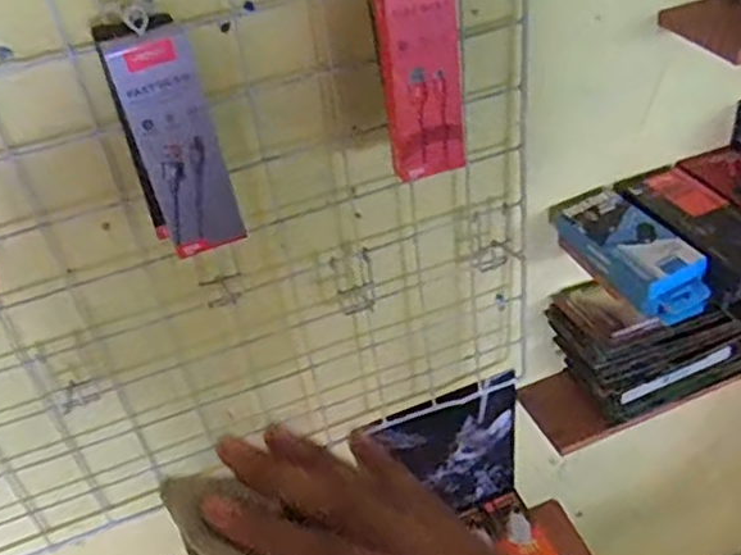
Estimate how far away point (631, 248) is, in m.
0.715
